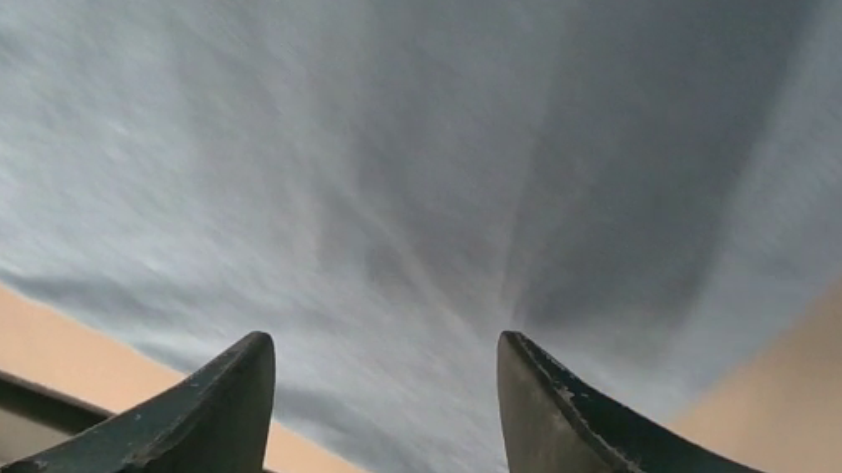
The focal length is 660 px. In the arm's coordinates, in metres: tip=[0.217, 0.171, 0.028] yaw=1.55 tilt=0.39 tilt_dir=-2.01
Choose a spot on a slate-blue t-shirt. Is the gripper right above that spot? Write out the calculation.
Slate-blue t-shirt: at (418, 99)
Spot straight below the gripper: (413, 287)
Offset right in the image: about 0.000 m
Offset up in the image: about 0.053 m
Image right, in the arm's axes = (cos(yaw), sin(yaw)) = (cos(1.55), sin(1.55)) = (0.021, 1.000)
Image up, in the arm's axes = (-sin(yaw), cos(yaw)) = (-1.000, 0.021)
Move = offset right * image right + offset up * image up = 0.000 * (0.021, 1.000) + 0.053 * (-1.000, 0.021) = (-0.053, 0.001) m
New position = tip + move = (0.217, 0.171) + (-0.053, 0.001) = (0.164, 0.172) m
Distance to move = sqrt((-0.053)^2 + 0.001^2) = 0.053 m
Lined up (within 0.02 m)? 0.053 >= 0.02, so no
